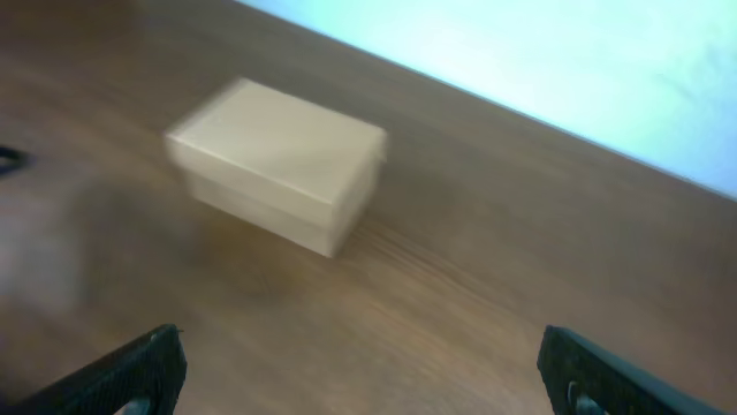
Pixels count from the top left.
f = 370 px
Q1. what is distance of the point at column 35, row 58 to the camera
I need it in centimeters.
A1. 62.4cm

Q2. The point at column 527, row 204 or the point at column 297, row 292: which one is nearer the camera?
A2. the point at column 297, row 292

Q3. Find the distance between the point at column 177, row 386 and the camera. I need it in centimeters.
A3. 9.3cm

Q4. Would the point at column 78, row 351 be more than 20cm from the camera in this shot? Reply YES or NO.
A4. YES

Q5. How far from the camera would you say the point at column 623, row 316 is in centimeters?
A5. 43.6cm

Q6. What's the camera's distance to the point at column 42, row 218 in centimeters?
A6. 42.8cm

